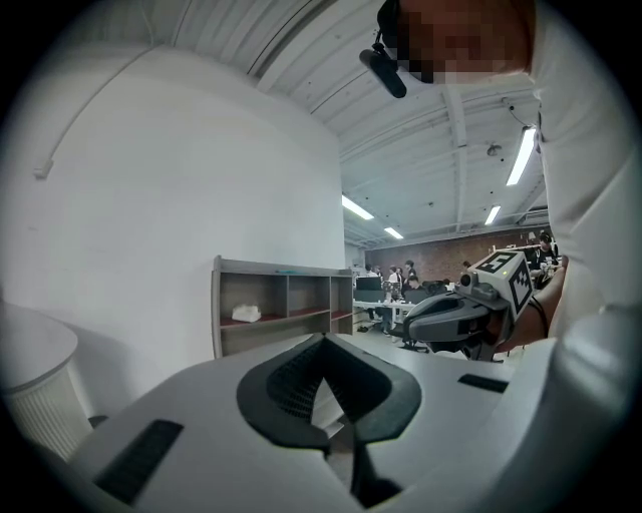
How far is the distant shelf at (281, 268) from me, looking through this camera in feet?
2.7 ft.

How far is the point at (414, 186) from me, looking through this camera in feet?
8.2 ft.

How far is the point at (445, 323) from me, looking through this camera in feet?
0.4 ft.

